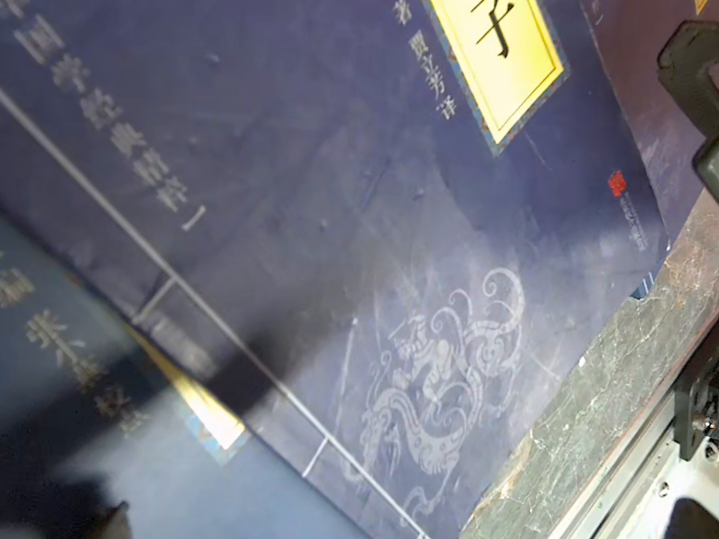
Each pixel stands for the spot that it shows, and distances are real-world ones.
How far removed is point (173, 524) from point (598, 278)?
0.134 m

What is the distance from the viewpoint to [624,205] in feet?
0.559

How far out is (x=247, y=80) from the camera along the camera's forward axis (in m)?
0.095

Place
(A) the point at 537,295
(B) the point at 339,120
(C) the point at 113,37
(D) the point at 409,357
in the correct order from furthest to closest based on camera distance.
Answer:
(A) the point at 537,295, (D) the point at 409,357, (B) the point at 339,120, (C) the point at 113,37

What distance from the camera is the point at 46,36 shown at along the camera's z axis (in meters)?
0.076

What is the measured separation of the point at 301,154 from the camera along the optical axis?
106 millimetres

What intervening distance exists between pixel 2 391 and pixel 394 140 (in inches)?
3.19

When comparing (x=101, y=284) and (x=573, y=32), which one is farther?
(x=573, y=32)

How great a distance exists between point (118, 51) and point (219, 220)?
30 millimetres

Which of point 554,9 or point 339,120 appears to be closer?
point 339,120

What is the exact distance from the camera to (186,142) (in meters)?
0.091

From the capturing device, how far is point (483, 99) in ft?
0.440

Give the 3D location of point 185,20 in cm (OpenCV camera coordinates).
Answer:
(-2.7, -3.7, 8.6)

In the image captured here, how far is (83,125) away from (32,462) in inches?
1.95

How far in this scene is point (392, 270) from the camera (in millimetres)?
127

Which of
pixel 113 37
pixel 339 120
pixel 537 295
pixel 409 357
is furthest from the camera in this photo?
pixel 537 295

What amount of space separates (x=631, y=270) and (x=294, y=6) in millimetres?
139

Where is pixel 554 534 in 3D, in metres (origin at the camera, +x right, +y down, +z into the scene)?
(0.101, 0.126, 0.287)

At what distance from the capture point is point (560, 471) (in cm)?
27.3

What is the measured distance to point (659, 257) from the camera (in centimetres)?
18.3

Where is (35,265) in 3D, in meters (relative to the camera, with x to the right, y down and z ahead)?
(-0.047, -0.001, 0.084)

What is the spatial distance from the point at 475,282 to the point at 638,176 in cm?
7.2

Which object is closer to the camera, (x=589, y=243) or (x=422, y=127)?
(x=422, y=127)
